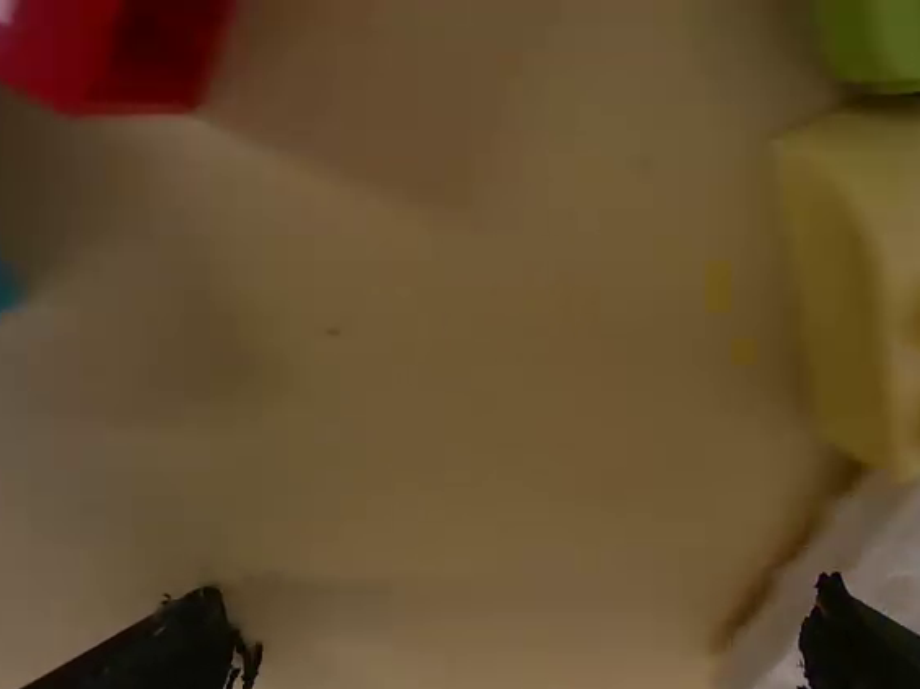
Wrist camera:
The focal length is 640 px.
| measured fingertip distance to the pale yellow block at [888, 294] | 7 cm |
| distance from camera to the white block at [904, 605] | 11 cm |
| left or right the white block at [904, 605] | right |
